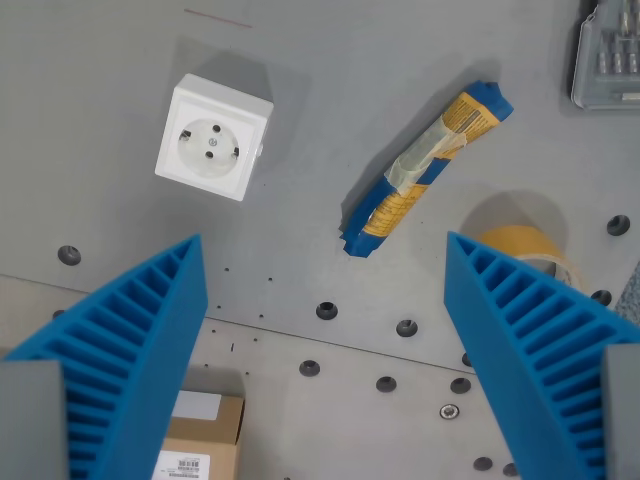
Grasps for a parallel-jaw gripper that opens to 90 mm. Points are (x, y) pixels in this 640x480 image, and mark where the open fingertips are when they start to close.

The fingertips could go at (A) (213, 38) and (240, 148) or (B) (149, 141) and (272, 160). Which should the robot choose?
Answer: B

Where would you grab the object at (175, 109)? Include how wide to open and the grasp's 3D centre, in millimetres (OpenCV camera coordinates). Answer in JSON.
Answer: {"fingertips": [[156, 115], [273, 155]], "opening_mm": 84, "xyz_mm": [-75, -77, 422]}

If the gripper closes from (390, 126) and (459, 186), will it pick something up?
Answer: Yes

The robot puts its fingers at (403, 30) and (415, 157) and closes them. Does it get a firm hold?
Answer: No

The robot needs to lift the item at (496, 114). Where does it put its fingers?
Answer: [[385, 145], [440, 190]]

